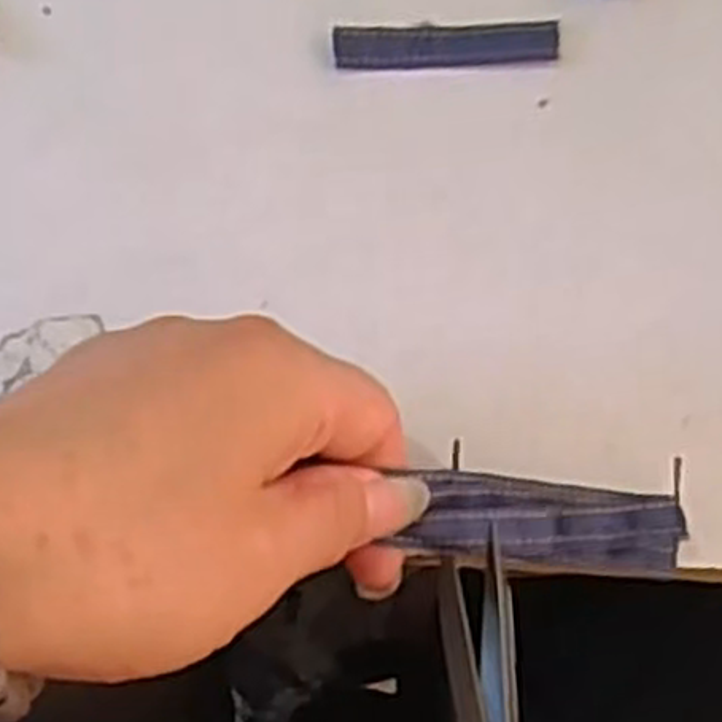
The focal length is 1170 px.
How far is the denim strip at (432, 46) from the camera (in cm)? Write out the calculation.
Edge pixels: (331, 50), (560, 43)
Actual size ≈ 5.8 cm
Size in the image = √((560 - 331)² + (50 - 43)²) = 229 px
Distance from the camera = focal length × actual size / size in the image = 1170 × 5.8 / 229 = 29.6 cm
